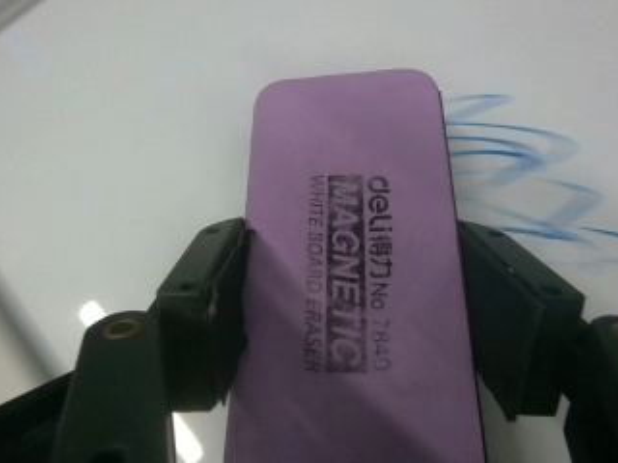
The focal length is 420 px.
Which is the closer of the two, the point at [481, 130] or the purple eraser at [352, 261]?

Between the point at [481, 130] and the purple eraser at [352, 261], the one that comes first in depth is the purple eraser at [352, 261].

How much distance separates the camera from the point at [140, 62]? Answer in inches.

The distance from the camera to the point at [140, 62] is 6.8 inches.

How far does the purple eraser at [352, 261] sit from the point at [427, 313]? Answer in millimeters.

As the crow flies, the point at [427, 313] to the purple eraser at [352, 261] is 17 millimeters.

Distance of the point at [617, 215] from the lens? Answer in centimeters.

From the lens, the point at [617, 215] is about 12.1 centimeters away.

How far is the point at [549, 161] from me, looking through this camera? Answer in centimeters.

The point at [549, 161] is at a depth of 13.0 centimeters.

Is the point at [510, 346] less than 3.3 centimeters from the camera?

No.

